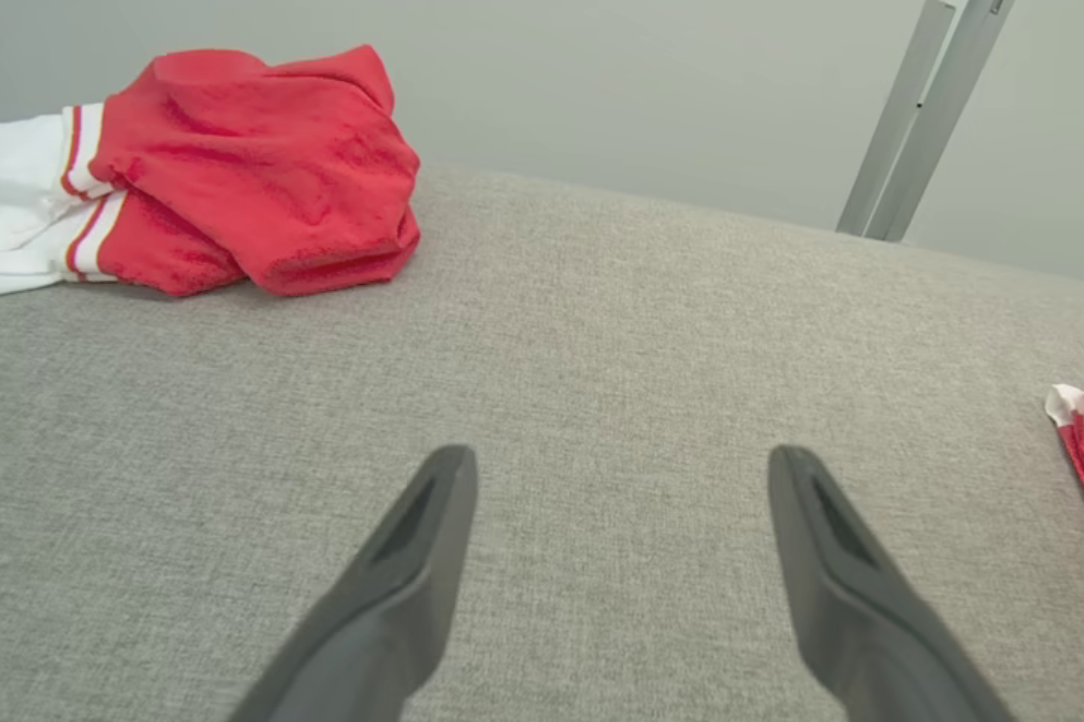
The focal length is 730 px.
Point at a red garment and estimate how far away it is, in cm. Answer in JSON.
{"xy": [261, 149], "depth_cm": 27.1}
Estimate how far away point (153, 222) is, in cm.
26.6
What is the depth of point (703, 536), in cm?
22.0
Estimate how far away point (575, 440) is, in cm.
24.2
